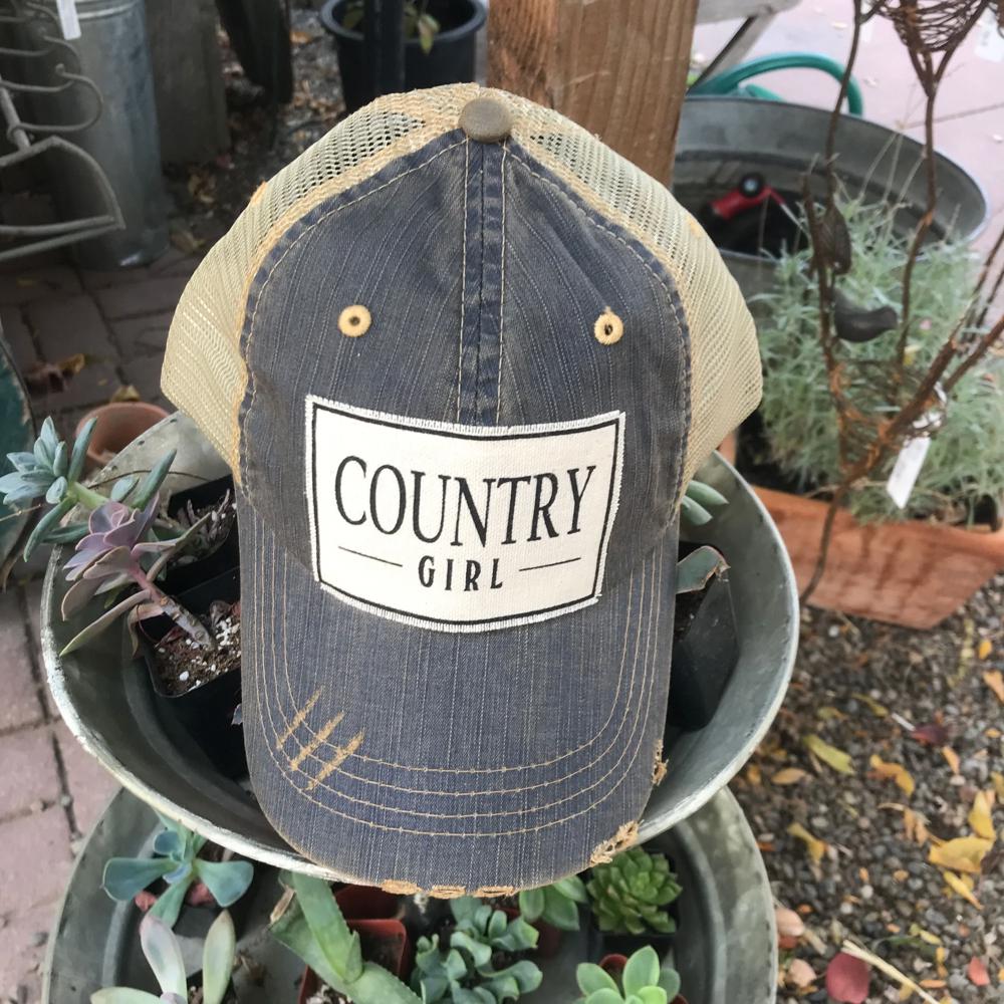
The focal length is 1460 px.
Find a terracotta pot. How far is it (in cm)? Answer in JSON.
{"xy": [117, 428], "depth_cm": 80.1}
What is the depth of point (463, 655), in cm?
48.2
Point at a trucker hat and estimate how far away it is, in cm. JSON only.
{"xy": [457, 482], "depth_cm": 45.8}
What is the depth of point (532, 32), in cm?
56.1
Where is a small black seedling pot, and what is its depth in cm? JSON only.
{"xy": [206, 699], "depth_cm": 53.7}
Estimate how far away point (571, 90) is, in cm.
56.6
